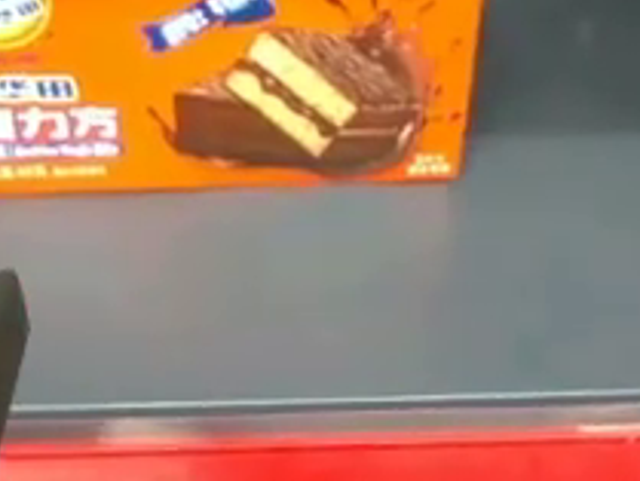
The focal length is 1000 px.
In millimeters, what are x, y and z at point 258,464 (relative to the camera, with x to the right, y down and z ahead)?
(-16, 60, 262)

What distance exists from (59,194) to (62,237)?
0.022 meters

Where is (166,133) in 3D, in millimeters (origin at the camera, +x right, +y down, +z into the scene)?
(-48, -33, 321)

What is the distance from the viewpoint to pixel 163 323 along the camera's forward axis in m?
0.289

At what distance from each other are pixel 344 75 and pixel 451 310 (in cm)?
7.9

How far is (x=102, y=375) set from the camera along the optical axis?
0.897 ft

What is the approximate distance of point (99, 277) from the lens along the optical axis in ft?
0.999

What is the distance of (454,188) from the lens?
33.8cm

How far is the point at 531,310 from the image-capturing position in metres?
0.292

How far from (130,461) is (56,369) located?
0.117ft

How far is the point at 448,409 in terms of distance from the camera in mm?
264

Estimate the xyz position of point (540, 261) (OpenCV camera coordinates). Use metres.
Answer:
(0.069, 0.007, 0.309)

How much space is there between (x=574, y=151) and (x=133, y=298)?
0.535 ft

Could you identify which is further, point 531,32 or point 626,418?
point 531,32

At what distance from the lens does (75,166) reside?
1.076 feet

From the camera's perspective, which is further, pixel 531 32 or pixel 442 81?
pixel 531 32

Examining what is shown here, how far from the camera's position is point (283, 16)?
298 mm

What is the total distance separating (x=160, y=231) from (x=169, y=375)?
0.205 feet

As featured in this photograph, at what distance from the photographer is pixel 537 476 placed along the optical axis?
26.8cm

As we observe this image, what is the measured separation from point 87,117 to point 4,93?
25mm
